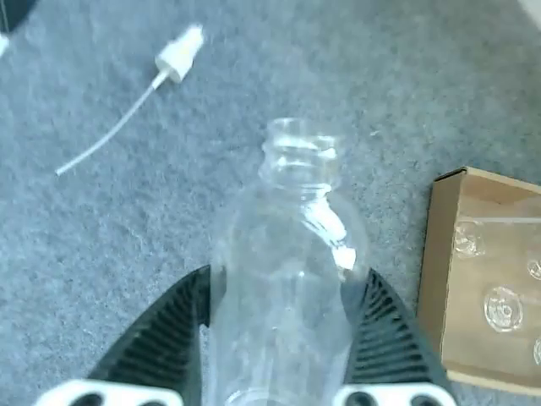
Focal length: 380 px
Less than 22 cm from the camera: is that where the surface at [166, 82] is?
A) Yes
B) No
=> B
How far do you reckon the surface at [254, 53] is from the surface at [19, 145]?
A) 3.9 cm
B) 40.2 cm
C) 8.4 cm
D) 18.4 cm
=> D
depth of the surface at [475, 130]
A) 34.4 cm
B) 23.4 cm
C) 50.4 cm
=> A
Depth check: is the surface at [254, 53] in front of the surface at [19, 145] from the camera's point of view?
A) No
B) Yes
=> A
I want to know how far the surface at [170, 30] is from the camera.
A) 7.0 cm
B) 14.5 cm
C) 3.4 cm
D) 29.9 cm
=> D
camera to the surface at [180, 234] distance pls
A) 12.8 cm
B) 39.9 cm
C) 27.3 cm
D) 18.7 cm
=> C
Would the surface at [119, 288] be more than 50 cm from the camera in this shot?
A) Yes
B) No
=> B
